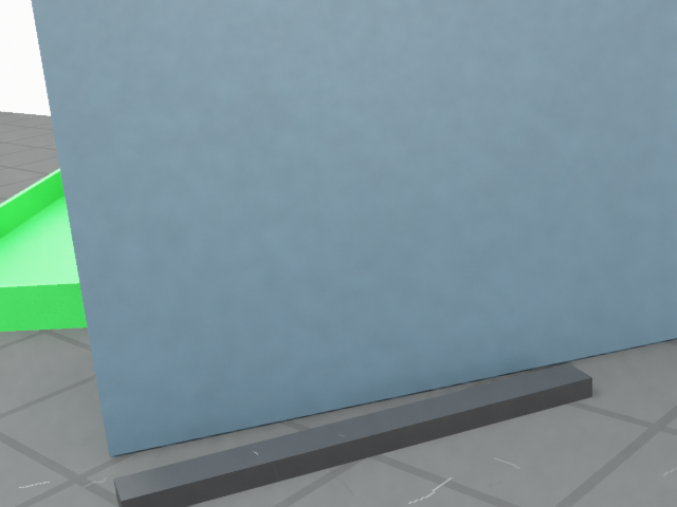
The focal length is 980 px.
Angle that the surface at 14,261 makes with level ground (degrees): 0 degrees
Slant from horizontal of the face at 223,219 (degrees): 90 degrees
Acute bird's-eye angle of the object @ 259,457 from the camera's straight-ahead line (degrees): 70 degrees
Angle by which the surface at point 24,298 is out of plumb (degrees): 0 degrees
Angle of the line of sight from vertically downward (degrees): 73 degrees
